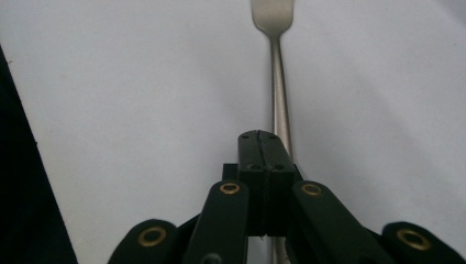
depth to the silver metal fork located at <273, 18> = 0.132 meters
